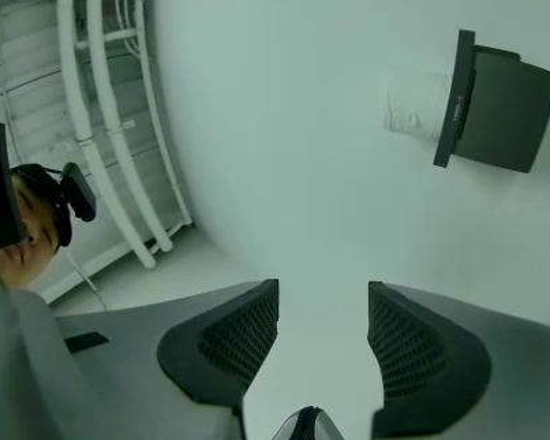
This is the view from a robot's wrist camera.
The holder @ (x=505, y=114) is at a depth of 11.6 cm.
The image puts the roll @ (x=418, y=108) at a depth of 18.9 cm.
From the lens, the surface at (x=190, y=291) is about 128.6 cm away.
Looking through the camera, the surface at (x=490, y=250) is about 27.5 cm away.
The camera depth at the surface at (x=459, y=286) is 36.6 cm.
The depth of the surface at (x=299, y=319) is 103.8 cm.
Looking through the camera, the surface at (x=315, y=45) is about 31.8 cm away.
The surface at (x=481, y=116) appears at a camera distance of 13.8 cm.
